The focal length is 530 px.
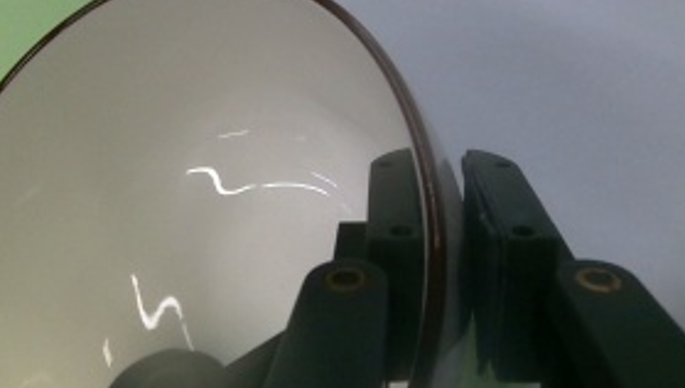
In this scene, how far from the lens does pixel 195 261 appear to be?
5.40 inches

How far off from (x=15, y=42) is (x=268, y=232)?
6.19 inches

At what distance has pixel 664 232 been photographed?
0.124 meters

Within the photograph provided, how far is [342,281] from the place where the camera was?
0.234ft

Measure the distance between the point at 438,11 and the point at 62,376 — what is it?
0.141 meters

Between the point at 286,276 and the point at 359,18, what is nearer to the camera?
the point at 286,276

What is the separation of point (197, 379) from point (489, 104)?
114 mm

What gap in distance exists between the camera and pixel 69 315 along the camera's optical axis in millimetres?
140

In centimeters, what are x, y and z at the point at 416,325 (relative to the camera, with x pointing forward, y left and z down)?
(7.4, -1.0, 1.8)

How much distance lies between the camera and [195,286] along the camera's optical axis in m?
0.136

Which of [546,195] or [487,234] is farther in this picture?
[546,195]

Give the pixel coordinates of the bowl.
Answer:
[178,236]

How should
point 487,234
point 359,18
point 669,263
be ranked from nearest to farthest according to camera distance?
point 487,234 < point 669,263 < point 359,18

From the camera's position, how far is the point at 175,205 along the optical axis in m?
0.136

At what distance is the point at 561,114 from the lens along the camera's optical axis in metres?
0.139

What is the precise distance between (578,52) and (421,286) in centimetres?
10.0

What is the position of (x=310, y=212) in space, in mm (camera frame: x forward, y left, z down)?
(129, 7, 4)

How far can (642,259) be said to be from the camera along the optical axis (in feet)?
0.407
